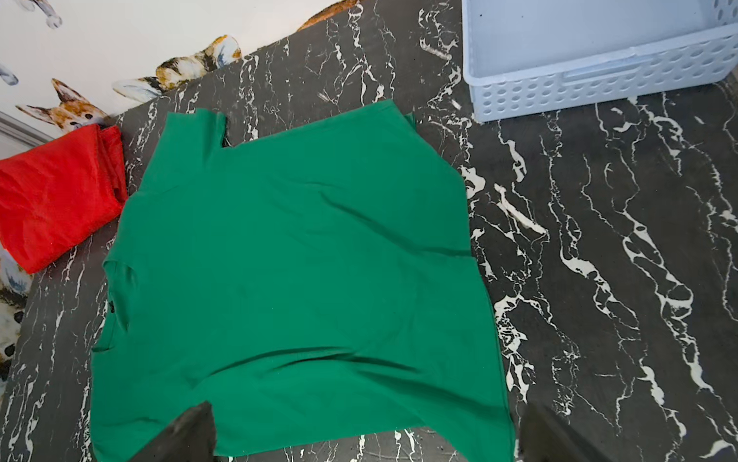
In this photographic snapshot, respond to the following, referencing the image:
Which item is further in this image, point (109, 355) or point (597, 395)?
point (109, 355)

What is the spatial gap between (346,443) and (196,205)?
0.413 metres

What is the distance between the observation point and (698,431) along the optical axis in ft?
0.861

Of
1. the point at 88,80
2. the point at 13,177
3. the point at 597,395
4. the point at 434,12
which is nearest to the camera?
the point at 597,395

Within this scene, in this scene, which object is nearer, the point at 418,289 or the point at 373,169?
the point at 418,289

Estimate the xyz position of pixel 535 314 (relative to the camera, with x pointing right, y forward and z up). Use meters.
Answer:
(0.168, 0.327, -0.078)

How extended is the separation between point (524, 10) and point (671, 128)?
0.223 m

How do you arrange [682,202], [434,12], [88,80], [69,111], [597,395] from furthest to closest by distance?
[69,111] → [88,80] → [434,12] → [682,202] → [597,395]

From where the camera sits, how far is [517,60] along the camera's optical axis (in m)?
0.414

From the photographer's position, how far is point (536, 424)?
0.310ft

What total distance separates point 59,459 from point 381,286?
55.4 centimetres

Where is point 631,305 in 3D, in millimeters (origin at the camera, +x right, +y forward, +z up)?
(244, 303, -65)

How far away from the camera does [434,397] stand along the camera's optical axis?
1.095ft

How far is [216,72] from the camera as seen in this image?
635 mm

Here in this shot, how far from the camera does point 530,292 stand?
335mm

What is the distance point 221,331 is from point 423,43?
1.568 ft

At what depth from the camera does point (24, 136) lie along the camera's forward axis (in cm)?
72.6

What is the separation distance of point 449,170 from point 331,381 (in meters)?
0.274

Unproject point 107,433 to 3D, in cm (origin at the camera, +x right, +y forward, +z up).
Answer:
(-37.7, 46.3, -27.2)

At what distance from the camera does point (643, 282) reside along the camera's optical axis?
1.000 feet

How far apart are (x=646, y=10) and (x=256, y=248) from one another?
1.821ft

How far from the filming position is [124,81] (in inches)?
26.43

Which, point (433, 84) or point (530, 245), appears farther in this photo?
point (433, 84)
